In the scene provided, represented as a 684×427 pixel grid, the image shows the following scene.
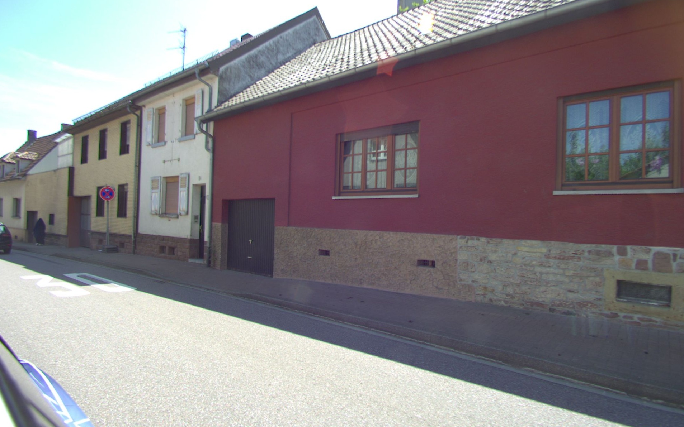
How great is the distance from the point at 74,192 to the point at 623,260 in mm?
23716

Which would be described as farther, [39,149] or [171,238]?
[39,149]

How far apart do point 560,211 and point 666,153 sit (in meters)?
1.58

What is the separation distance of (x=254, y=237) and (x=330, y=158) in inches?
141

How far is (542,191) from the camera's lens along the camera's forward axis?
227 inches

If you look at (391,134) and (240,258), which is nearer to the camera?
(391,134)

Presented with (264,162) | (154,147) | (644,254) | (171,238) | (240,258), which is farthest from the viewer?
(154,147)

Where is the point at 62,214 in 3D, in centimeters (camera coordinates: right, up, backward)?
(-1586, -3, -2003)

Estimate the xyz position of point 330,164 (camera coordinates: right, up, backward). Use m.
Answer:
(-0.28, 1.12, -8.46)

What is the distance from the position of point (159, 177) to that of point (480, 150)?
12041 millimetres

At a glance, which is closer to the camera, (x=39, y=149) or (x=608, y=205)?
(x=608, y=205)

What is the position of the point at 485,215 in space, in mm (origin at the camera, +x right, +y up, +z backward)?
(2497, -29, -6282)

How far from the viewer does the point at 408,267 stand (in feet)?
23.3

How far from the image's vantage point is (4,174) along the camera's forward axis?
27355mm

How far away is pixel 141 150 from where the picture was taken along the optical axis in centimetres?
1479

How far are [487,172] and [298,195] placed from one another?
4.60 meters

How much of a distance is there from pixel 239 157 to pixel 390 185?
5091mm

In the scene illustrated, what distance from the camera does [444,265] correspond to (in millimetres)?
6667

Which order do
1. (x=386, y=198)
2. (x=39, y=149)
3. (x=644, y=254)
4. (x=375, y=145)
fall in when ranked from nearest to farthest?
1. (x=644, y=254)
2. (x=386, y=198)
3. (x=375, y=145)
4. (x=39, y=149)

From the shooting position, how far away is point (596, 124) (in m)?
5.45

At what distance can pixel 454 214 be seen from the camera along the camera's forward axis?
6.62 m

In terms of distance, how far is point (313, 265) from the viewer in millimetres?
8692

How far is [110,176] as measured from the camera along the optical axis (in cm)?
1636
